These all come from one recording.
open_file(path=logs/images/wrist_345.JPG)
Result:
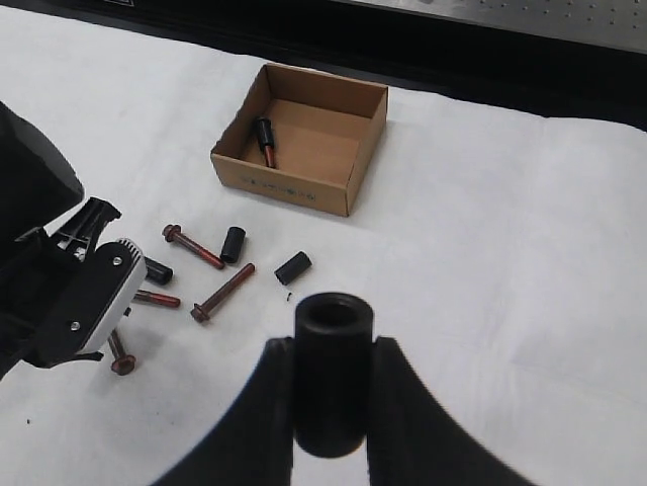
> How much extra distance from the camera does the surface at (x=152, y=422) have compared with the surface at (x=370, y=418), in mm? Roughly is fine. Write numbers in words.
three hundred nineteen millimetres
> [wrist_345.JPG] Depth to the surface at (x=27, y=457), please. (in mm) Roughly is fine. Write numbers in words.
four hundred eight millimetres
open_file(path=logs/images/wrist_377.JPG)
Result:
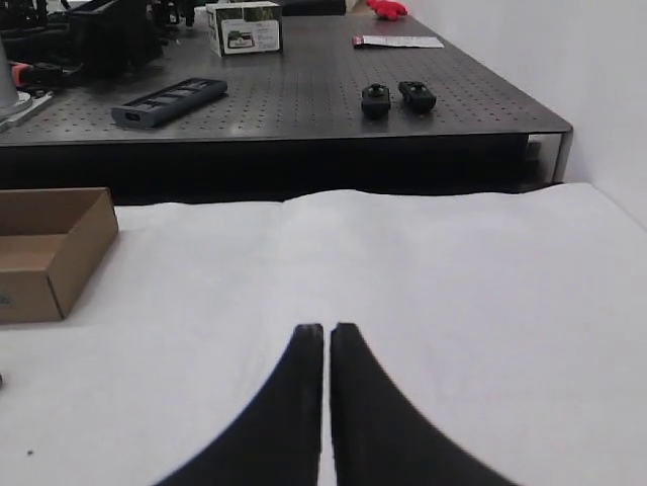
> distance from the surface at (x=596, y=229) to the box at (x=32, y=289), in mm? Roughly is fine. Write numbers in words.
four hundred ninety-seven millimetres
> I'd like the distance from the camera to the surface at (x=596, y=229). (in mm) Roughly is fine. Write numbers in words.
four hundred eighty millimetres
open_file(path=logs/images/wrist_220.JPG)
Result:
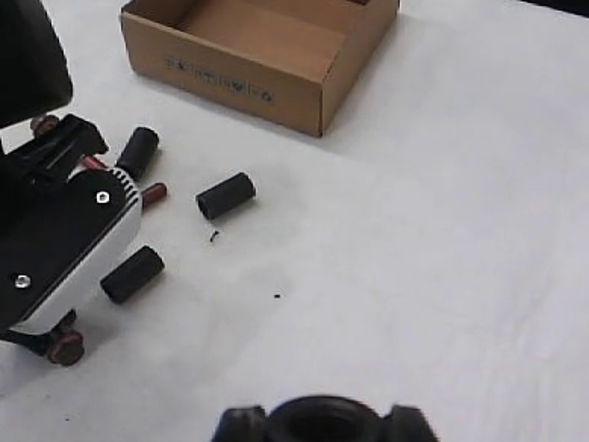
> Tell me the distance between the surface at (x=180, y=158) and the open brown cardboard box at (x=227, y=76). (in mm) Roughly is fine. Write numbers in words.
fifty-nine millimetres
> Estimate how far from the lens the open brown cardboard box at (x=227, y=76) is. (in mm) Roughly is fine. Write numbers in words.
four hundred sixty-eight millimetres
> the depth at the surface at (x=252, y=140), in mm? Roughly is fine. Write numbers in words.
four hundred seventy-five millimetres
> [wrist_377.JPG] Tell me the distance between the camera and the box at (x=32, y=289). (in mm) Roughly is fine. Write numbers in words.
three hundred eighty-three millimetres
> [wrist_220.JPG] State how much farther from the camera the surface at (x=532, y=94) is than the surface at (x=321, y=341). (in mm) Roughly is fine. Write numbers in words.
ninety millimetres
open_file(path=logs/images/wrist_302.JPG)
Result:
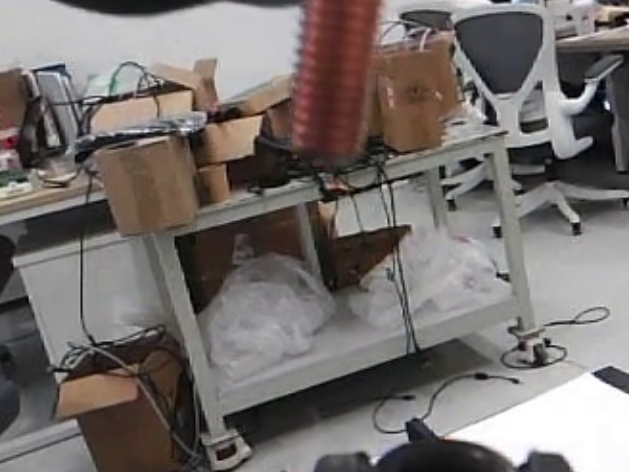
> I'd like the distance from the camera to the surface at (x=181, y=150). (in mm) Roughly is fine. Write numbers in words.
two thousand two hundred eighty millimetres
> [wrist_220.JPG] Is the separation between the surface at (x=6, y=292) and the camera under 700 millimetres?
yes
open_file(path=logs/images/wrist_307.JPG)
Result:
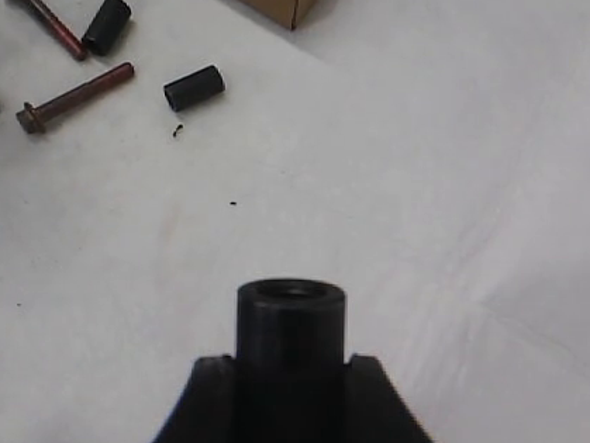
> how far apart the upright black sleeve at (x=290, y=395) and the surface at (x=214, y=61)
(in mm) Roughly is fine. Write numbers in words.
three hundred forty-five millimetres
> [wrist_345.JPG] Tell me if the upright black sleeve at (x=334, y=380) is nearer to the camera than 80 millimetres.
no
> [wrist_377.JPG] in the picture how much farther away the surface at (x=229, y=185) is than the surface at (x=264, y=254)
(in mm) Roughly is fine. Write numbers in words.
one hundred eighty-four millimetres
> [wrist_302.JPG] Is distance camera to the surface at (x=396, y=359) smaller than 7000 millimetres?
yes
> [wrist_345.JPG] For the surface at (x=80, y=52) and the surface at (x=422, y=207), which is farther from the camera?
the surface at (x=80, y=52)
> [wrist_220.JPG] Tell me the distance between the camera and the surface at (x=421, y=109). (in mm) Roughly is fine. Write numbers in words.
four hundred eighty-six millimetres
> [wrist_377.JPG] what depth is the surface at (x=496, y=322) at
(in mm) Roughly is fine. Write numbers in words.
three hundred seventy-five millimetres
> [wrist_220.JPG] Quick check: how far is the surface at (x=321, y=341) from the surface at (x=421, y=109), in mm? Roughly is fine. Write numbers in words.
one hundred seventy-six millimetres
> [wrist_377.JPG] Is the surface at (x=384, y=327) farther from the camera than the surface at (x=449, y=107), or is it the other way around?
the surface at (x=449, y=107)
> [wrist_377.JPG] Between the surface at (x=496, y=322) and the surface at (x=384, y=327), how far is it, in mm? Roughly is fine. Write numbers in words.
eighty-five millimetres
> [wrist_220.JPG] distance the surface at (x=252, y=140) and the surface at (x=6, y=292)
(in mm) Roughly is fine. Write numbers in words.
two hundred thirty-two millimetres
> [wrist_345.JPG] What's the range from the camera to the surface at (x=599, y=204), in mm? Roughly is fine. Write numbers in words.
four hundred ninety-seven millimetres
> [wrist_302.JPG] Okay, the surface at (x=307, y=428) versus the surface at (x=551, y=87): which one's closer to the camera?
the surface at (x=307, y=428)
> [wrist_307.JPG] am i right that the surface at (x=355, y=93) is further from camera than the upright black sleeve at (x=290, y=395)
yes
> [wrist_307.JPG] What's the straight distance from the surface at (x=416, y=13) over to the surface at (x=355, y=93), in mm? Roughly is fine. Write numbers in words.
seventy-two millimetres
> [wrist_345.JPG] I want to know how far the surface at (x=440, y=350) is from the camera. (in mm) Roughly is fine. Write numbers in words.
four hundred thirty-five millimetres
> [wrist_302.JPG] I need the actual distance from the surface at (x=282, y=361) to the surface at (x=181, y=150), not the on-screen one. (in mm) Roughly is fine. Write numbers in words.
six hundred twenty-two millimetres
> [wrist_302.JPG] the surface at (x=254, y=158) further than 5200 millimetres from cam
no
